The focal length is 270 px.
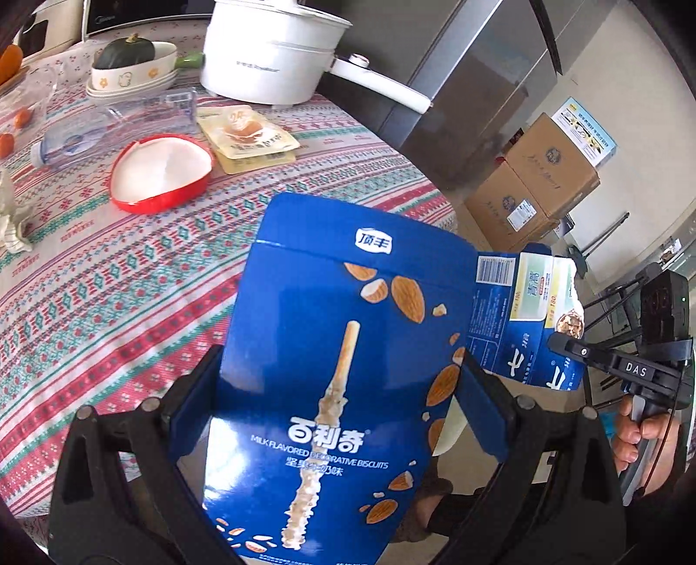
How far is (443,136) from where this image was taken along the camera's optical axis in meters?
0.593

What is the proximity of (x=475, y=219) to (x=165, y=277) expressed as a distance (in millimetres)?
1198

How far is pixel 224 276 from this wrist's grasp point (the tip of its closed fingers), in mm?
117

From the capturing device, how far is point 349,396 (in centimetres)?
8.6

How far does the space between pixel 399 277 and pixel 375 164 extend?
1.076 ft

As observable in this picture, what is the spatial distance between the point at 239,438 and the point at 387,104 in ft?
2.089

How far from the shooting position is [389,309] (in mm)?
91

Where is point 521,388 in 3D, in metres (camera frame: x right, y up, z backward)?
(0.629, -0.394, -0.689)

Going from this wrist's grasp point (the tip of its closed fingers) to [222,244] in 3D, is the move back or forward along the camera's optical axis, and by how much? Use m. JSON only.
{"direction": "forward", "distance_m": 0.082}

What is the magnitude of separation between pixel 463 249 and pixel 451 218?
0.319m

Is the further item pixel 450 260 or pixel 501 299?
pixel 501 299

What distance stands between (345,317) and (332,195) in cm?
23.2

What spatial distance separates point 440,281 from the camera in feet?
0.308

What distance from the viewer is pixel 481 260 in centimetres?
24.8

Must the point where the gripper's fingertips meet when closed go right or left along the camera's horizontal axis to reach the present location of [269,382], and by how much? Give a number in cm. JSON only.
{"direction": "left", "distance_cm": 2.3}

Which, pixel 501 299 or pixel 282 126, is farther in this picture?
pixel 282 126

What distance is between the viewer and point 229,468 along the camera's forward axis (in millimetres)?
79

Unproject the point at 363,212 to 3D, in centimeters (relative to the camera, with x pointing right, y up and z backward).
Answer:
(1.0, 2.3, -9.7)

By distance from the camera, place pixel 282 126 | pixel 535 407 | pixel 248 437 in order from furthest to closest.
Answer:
pixel 282 126, pixel 248 437, pixel 535 407

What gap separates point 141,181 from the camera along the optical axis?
0.661 feet

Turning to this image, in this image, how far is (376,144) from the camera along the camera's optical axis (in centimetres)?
41.5

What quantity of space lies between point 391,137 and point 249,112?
1.156 ft

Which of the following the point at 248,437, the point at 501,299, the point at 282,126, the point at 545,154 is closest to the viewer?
the point at 248,437

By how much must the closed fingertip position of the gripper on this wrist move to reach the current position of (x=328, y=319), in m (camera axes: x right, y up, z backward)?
(-0.003, 0.019, 0.042)

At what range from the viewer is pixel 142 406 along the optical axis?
0.060 meters

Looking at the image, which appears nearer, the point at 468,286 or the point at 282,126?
the point at 468,286

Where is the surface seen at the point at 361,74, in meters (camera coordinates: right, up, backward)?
(0.042, 0.341, -0.364)
